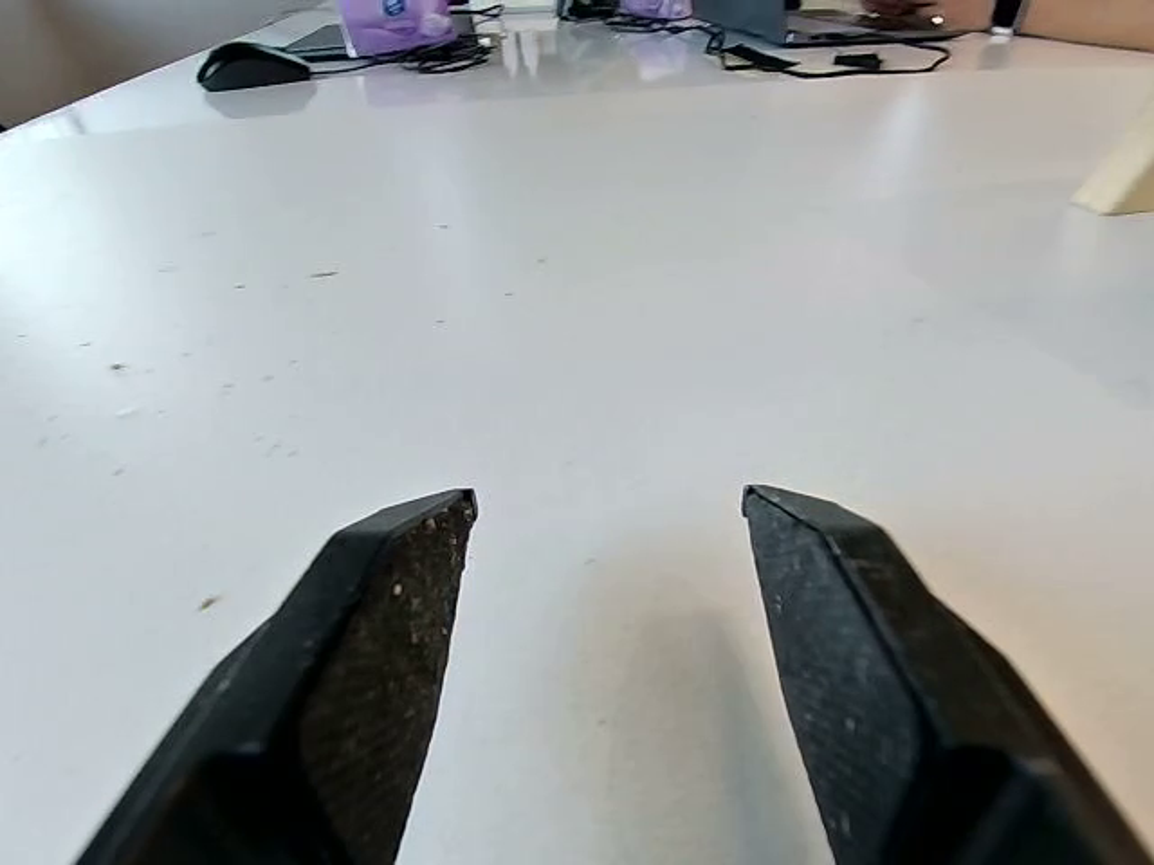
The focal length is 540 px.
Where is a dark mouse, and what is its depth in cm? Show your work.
Pixel: (235, 63)
Opposite edges: (201, 69), (298, 59)
Span in pixels = √((298 - 201)² + (69 - 59)²) = 98 px
True span ≈ 8.9 cm
Depth = focal length × true span / span in pixels = 540 × 8.9 / 98 = 49.0 cm
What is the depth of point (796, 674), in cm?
7.9
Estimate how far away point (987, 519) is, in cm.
13.3
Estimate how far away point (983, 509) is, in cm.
13.6
